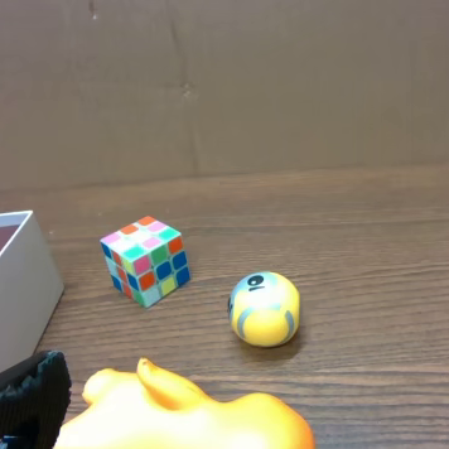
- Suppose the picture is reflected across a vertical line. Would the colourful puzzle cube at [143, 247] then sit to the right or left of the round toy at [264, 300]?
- Right
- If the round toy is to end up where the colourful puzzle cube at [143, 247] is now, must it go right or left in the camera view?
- Left
